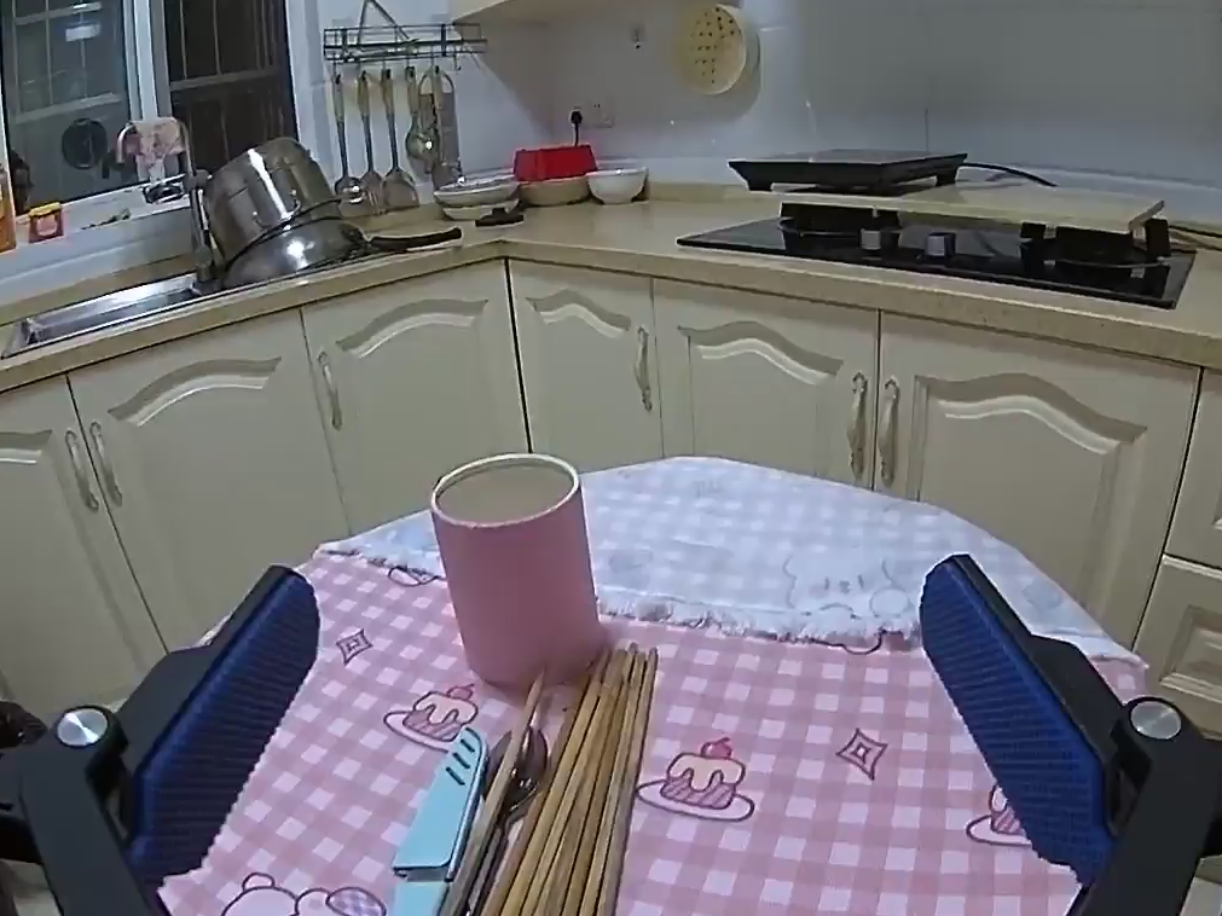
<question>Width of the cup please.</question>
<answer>76 mm</answer>
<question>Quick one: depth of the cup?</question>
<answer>353 mm</answer>
